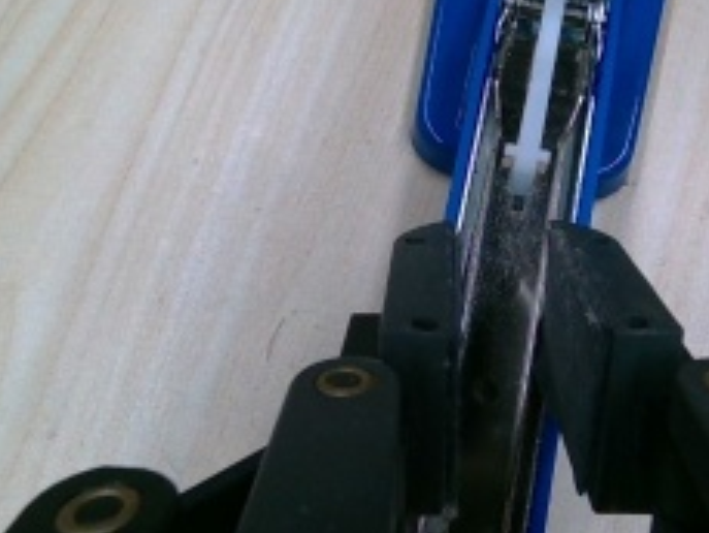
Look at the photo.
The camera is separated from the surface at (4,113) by 0.169 m.
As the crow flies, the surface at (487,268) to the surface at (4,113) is 0.126 m.
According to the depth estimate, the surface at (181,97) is 0.165 m from the camera.
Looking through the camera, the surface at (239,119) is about 0.162 m away.
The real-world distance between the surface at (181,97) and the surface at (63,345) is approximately 0.061 m.
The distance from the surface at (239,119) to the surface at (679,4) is 0.111 m.
